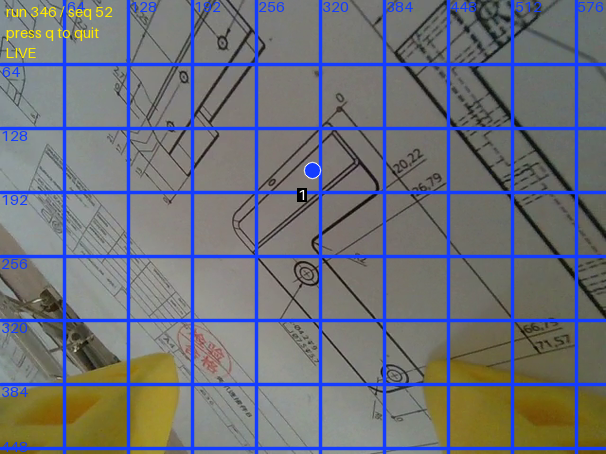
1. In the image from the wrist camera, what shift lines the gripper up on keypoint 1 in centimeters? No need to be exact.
0 cm to the right, 5 cm up
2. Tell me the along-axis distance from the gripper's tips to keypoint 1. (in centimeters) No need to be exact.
around 1 cm
